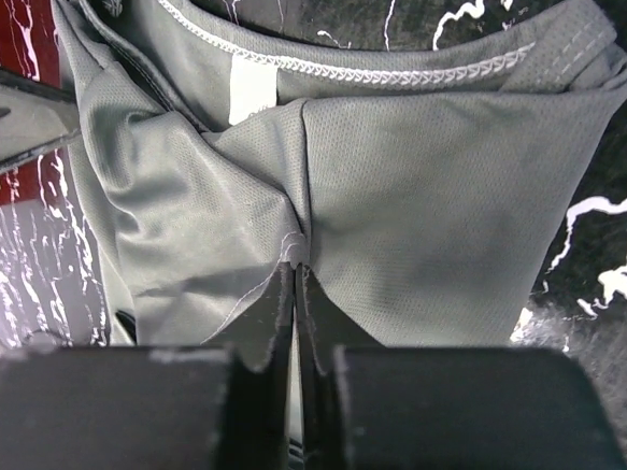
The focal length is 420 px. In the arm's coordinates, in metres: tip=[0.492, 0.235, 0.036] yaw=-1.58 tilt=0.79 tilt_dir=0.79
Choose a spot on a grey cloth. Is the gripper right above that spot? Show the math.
Grey cloth: at (415, 174)
Where the gripper would land: (318, 256)
Gap right in the picture ≈ 0.036 m
Gap up in the picture ≈ 0.037 m
Picture right, in the arm's axes = (cos(yaw), sin(yaw)) = (cos(-1.58), sin(-1.58)) = (-0.009, -1.000)
Picture up, in the arm's axes = (-sin(yaw), cos(yaw)) = (1.000, -0.009)
Move = gap right × picture right + gap up × picture up = 0.036 × (-0.009, -1.000) + 0.037 × (1.000, -0.009) = (0.037, -0.036) m
New position = tip + move = (0.492, 0.235) + (0.037, -0.036) = (0.529, 0.199) m
Length of the move = √(0.037² + (-0.036)²) = 0.052 m
Lined up (within 0.02 m)? 0.052 ≥ 0.02, so no
